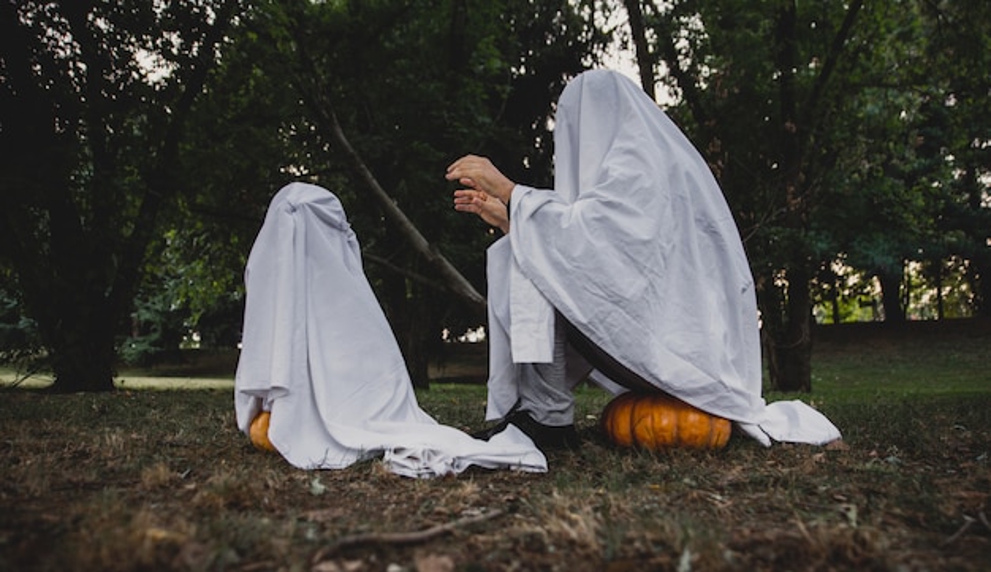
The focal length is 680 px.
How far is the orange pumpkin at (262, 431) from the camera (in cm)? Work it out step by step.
Opposite edges: (261, 411), (266, 452)
Real span ≈ 23.8 cm
Span in the image = √((266 - 261)² + (452 - 411)²) = 41 px
Depth = focal length · real span / span in the image = 680 · 23.8 / 41 = 394.7 cm
